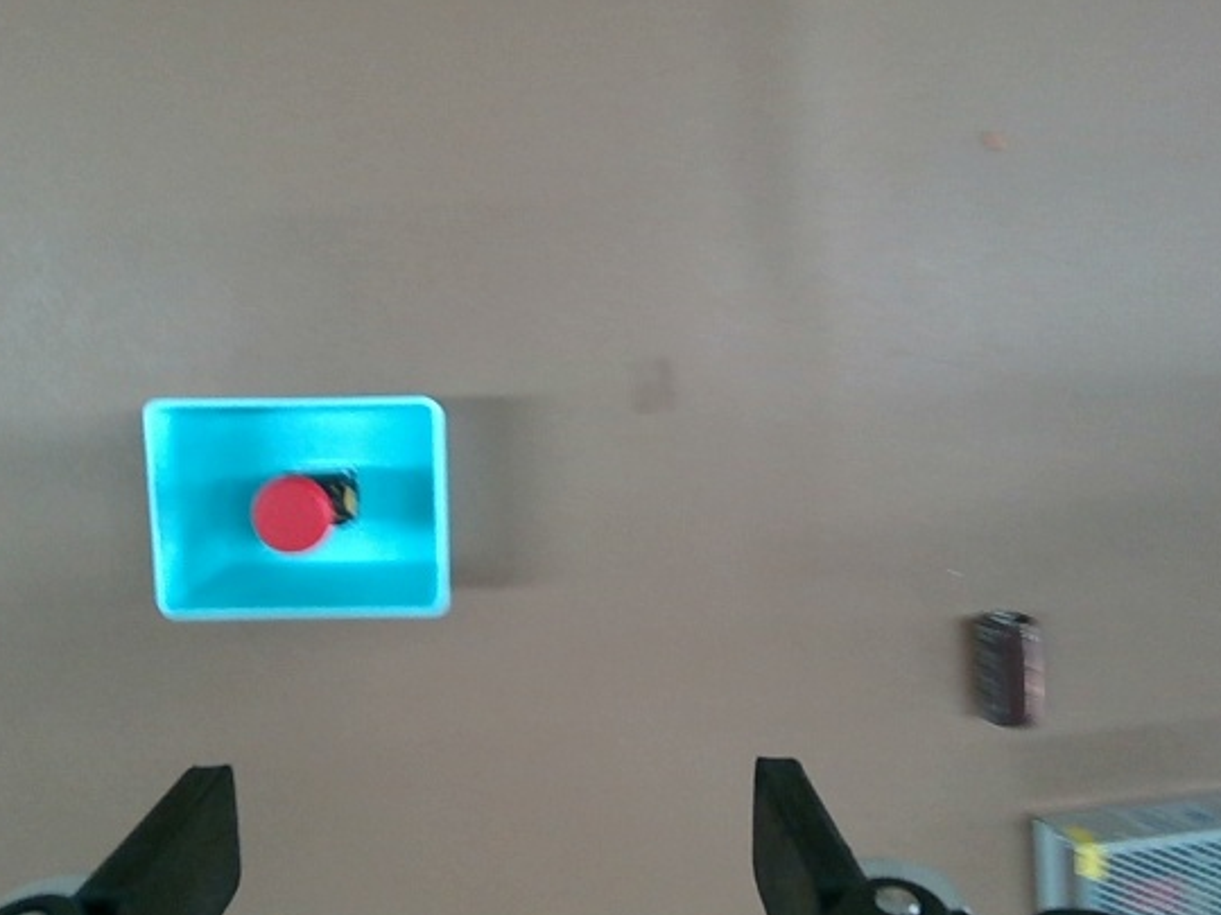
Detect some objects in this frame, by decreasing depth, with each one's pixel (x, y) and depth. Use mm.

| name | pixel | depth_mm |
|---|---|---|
| blue plastic tray | [206, 459] | 483 |
| red round lid | [290, 513] | 423 |

